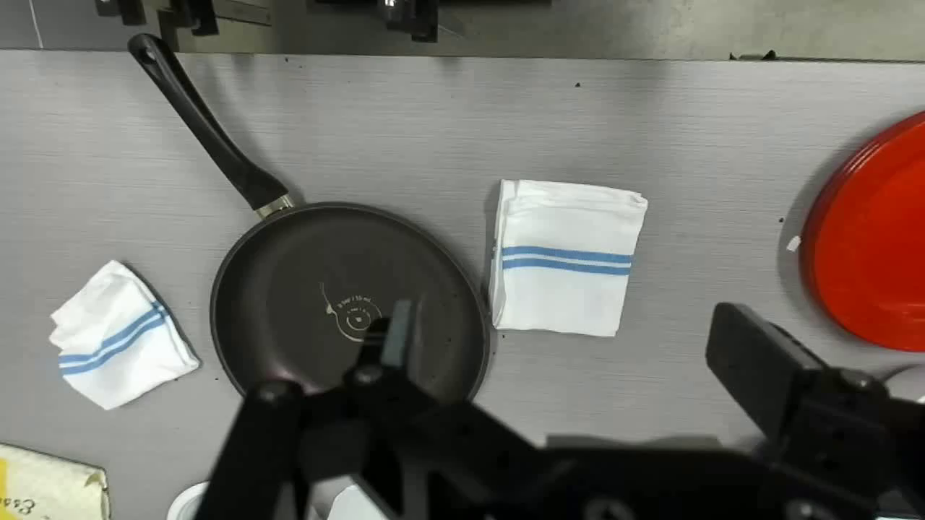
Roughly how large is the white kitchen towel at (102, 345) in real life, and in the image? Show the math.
Actual span ≈ 14.8 cm
Edge pixels: (60, 372), (164, 307)
Span in pixels = √((164 − 60)² + (372 − 307)²) = 123 px
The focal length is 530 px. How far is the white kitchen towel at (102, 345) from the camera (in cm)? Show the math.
Distance from the camera = focal length × actual span / span in pixels = 530 × 14.8 / 123 = 63.8 cm
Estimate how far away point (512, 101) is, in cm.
53.0
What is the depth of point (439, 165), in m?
0.559
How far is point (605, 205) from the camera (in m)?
0.540
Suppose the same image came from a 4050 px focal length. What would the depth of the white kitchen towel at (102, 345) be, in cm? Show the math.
Distance from the camera = focal length × actual span / span in pixels = 4050 × 14.8 / 123 = 487.3 cm
